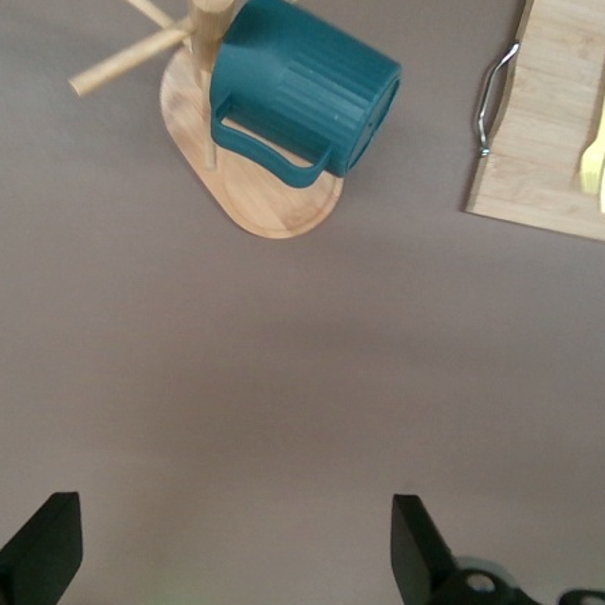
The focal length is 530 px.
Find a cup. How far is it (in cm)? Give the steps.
Location: (297, 82)
Edges: (257, 160), (332, 27)
Span in the image = sqrt((332 - 257)**2 + (160 - 27)**2) = 153 px
Real span ~ 8.6 cm
Depth = focal length * real span / span in the image = 530 * 8.6 / 153 = 29.8 cm
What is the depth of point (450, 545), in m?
0.742
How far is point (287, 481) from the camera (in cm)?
67.7
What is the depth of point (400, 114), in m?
0.562
